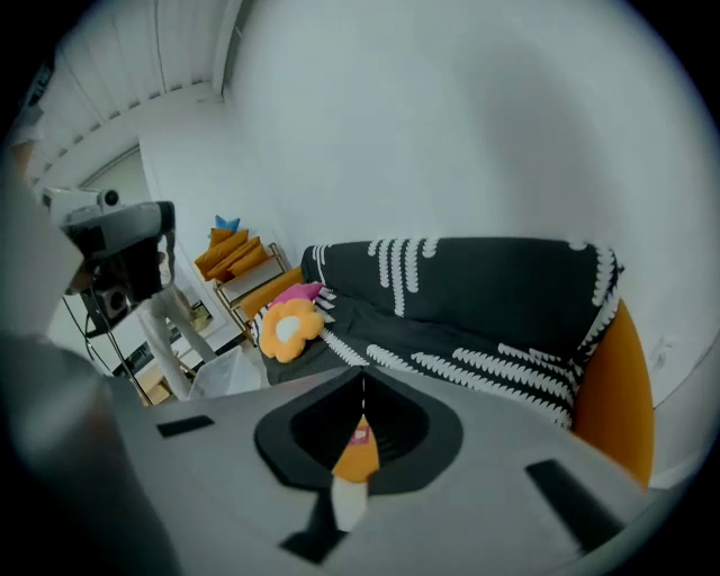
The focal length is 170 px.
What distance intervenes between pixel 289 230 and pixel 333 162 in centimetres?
98.1

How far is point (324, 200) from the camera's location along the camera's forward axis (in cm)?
87.3

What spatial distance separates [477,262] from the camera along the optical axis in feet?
1.348

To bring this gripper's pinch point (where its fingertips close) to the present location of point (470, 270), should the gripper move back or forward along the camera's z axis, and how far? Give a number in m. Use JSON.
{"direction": "forward", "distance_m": 0.322}

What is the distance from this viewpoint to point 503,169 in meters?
0.290

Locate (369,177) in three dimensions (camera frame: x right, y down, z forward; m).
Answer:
(0.025, -0.416, 0.589)

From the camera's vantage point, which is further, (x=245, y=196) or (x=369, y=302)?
(x=245, y=196)

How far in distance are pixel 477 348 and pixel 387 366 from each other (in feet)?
0.885

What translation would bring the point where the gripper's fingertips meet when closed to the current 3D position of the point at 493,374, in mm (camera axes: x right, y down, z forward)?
(334, 170, 229)

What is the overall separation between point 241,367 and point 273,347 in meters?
0.705

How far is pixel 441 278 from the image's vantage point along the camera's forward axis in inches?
19.84

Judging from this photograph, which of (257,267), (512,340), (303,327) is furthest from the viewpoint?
(257,267)

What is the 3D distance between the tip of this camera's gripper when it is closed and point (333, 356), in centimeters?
53.7

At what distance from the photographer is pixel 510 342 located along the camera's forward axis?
0.372 meters

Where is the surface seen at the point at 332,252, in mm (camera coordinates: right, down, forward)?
(-182, -196, 993)

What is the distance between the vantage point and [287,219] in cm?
140.2

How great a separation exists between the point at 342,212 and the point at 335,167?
0.219m

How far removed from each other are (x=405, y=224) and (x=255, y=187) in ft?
5.700

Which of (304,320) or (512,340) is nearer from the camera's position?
(512,340)

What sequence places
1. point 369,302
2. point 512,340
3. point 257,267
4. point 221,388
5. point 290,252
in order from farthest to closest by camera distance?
point 290,252, point 257,267, point 221,388, point 369,302, point 512,340

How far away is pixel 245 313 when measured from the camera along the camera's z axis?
1.102 metres

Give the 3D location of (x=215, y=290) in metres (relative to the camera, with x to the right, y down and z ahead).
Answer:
(-1.284, 0.049, 1.205)

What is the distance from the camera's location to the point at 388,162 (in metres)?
0.503

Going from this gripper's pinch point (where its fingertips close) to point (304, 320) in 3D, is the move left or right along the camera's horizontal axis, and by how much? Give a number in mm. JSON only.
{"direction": "left", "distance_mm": 246}

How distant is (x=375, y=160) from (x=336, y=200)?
322 millimetres

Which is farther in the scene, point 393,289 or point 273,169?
point 273,169

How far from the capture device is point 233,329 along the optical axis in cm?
157.5
